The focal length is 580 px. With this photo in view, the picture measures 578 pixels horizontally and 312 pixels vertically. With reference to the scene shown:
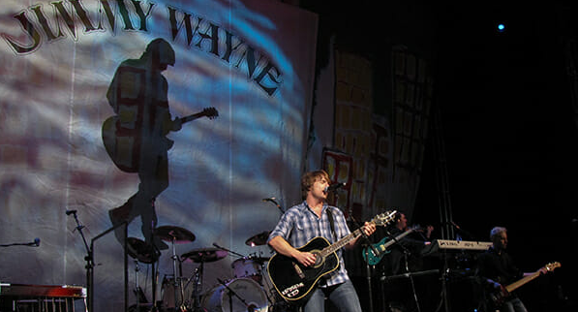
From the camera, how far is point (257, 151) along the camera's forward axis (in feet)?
28.4

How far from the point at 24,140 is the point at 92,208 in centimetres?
114

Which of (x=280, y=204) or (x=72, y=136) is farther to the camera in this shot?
(x=280, y=204)

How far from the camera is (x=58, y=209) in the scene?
708 centimetres

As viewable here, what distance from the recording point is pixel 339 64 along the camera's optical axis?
32.4 feet

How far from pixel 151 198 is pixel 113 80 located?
1632 mm

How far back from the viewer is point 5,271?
21.9 feet

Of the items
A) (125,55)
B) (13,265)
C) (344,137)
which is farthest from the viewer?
(344,137)

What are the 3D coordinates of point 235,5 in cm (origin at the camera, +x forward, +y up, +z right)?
(896, 231, -82)

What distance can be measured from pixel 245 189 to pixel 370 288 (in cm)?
373

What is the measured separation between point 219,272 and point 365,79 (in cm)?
438

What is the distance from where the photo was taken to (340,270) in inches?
168

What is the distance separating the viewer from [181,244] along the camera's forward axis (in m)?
7.72

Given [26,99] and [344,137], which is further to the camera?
[344,137]

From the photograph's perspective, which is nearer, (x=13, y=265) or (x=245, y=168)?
(x=13, y=265)

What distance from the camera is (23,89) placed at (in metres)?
7.19

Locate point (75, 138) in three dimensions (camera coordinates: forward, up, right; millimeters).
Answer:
(7327, 225, -2685)

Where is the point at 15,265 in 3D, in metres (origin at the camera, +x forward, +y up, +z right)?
(6.73, -1.27, -3.15)

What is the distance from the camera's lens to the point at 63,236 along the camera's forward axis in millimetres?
7013

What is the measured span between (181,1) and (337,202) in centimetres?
392

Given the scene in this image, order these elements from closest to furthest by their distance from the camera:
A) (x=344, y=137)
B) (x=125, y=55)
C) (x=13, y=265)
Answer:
(x=13, y=265)
(x=125, y=55)
(x=344, y=137)

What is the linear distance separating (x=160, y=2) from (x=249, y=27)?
142 cm

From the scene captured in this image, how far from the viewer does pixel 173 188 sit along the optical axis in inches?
310
